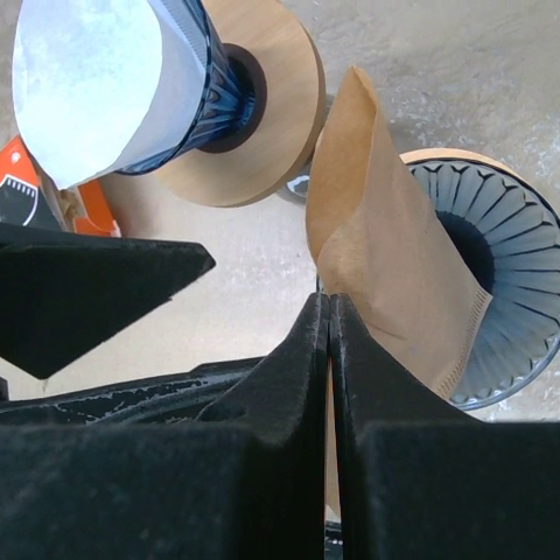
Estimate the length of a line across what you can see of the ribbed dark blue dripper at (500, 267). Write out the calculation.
Actual size ≈ 10.3 cm
Endpoints: (481, 162), (523, 386)
Size in the image = sqrt((523 - 481)^2 + (386 - 162)^2) = 228 px
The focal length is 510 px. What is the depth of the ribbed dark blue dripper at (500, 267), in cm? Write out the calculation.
Depth = focal length * actual size / size in the image = 510 * 10.3 / 228 = 23.0 cm
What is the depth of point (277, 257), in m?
0.44
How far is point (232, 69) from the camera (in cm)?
27.4
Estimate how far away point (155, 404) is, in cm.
12.6
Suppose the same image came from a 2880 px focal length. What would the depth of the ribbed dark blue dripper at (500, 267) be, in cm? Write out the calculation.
Depth = focal length * actual size / size in the image = 2880 * 10.3 / 228 = 130.1 cm
